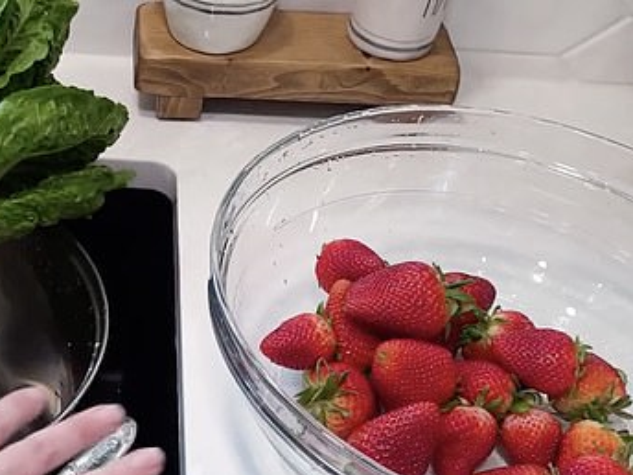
Q: Does a 3.2 inches opening suffice to grasp the red strawberry located at [400, 301] across its width? True or false?
A: true
Q: Estimate the true distance between the red strawberry located at [400, 301] and the bowl rim located at [70, 404]. A rough figure will do. Don't use digits.
A: seven inches
